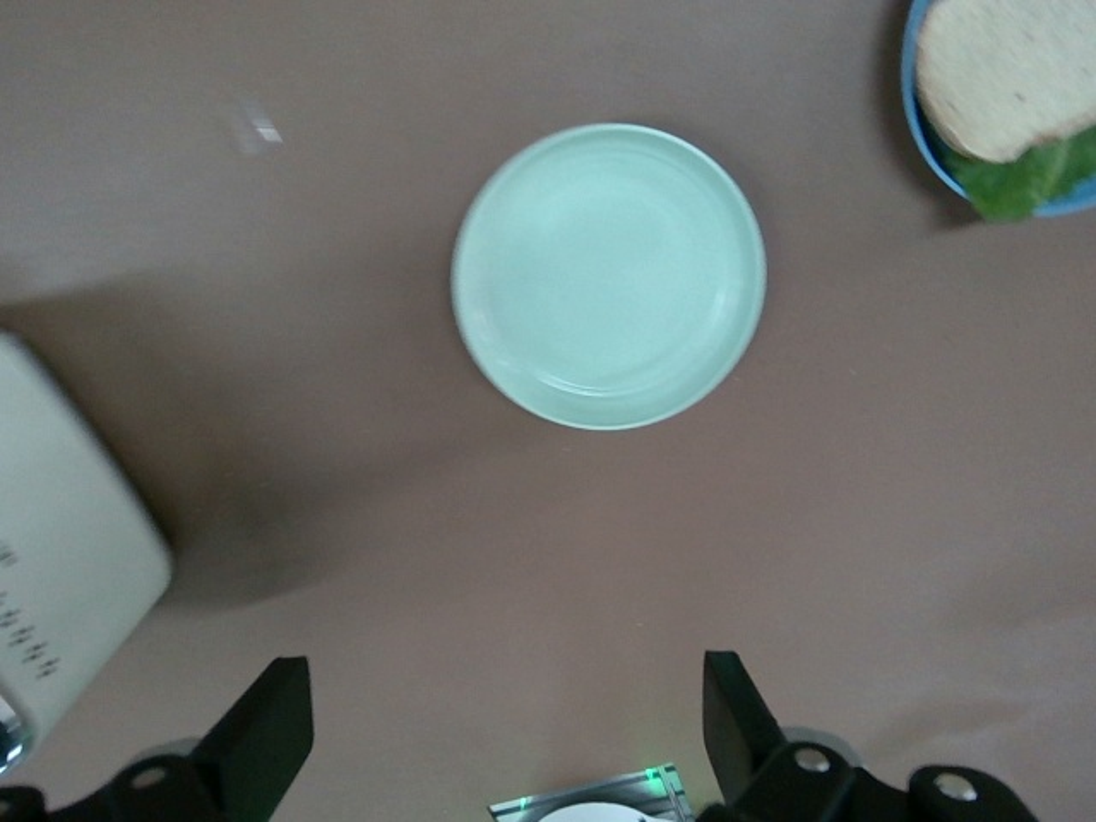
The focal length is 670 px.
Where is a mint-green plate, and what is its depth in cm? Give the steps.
Location: (610, 256)
Edges: (452, 276), (764, 276)
Apparent span = 764 - 452 = 312 px
Real span ~ 20.2 cm
Distance from the camera = focal length * real span / apparent span = 670 * 20.2 / 312 = 43.4 cm
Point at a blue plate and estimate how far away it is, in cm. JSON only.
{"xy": [927, 136], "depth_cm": 39.5}
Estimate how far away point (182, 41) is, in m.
0.39
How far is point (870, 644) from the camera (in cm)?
58.9
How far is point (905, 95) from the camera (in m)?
0.39
